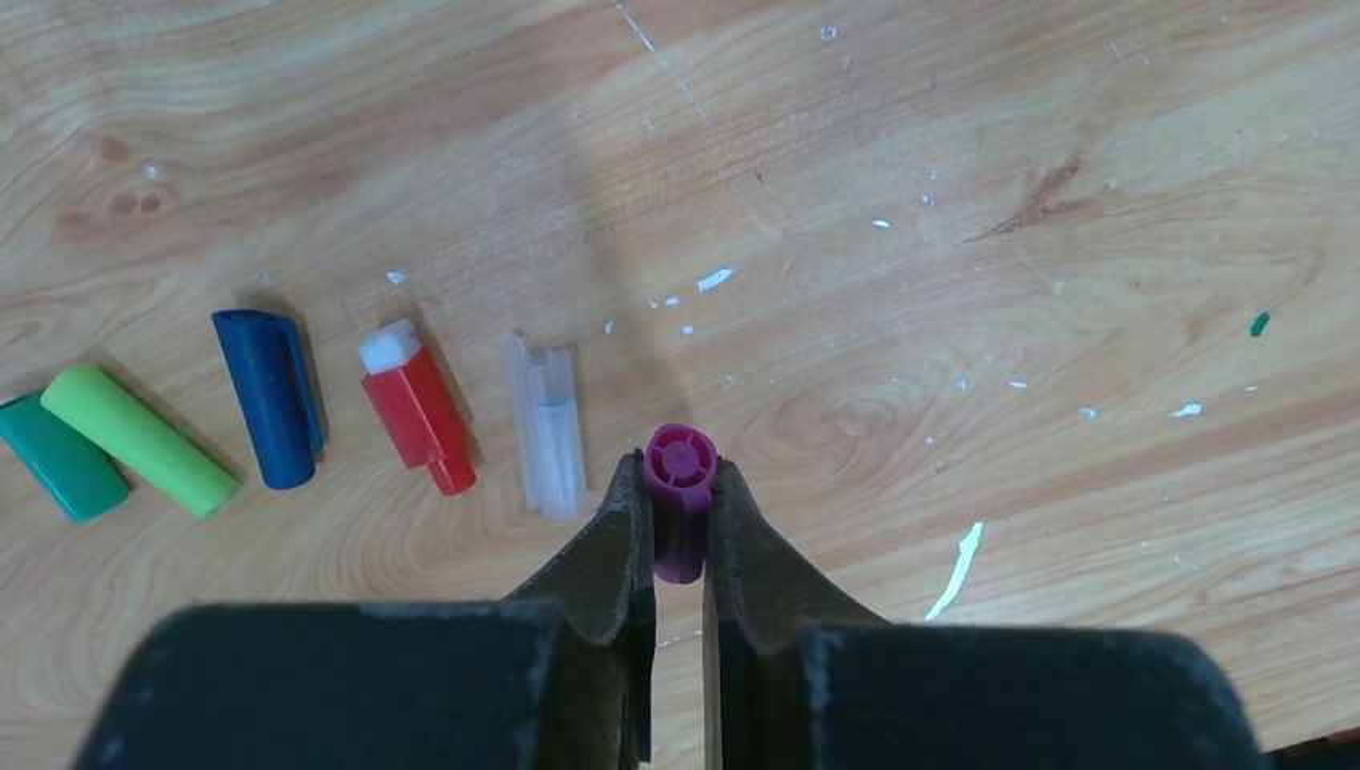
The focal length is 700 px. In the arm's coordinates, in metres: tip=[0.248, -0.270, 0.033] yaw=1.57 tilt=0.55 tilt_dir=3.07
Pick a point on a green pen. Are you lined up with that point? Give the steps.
Green pen: at (87, 400)
Going straight down, the gripper lands at: (682, 434)
Offset right in the picture ≈ -0.129 m
Offset up in the picture ≈ 0.013 m
Picture right, in the arm's axes = (cos(yaw), sin(yaw)) = (cos(1.57), sin(1.57)) = (0.001, 1.000)
Picture up, in the arm's axes = (-sin(yaw), cos(yaw)) = (-1.000, 0.001)
Move = offset right × picture right + offset up × picture up = -0.129 × (0.001, 1.000) + 0.013 × (-1.000, 0.001) = (-0.013, -0.129) m
New position = tip + move = (0.248, -0.270) + (-0.013, -0.129) = (0.235, -0.399) m
Length of the move = √((-0.013)² + (-0.129)²) = 0.130 m
Lined up (within 0.02 m)? 0.130 ≥ 0.02, so no
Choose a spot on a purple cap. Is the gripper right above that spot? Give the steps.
Purple cap: at (682, 456)
Going straight down, the gripper lands at: (682, 434)
Offset right in the picture ≈ -0.001 m
Offset up in the picture ≈ 0.013 m (measured parallel to the ground, though from here the point appears below the landing spot)
Picture right, in the arm's axes = (cos(yaw), sin(yaw)) = (cos(1.57), sin(1.57)) = (0.001, 1.000)
Picture up, in the arm's axes = (-sin(yaw), cos(yaw)) = (-1.000, 0.001)
Move = offset right × picture right + offset up × picture up = -0.001 × (0.001, 1.000) + 0.013 × (-1.000, 0.001) = (-0.013, -0.001) m
New position = tip + move = (0.248, -0.270) + (-0.013, -0.001) = (0.235, -0.271) m
Length of the move = √((-0.013)² + (-0.001)²) = 0.013 m
Lined up (within 0.02 m)? 0.013 < 0.02, so yes
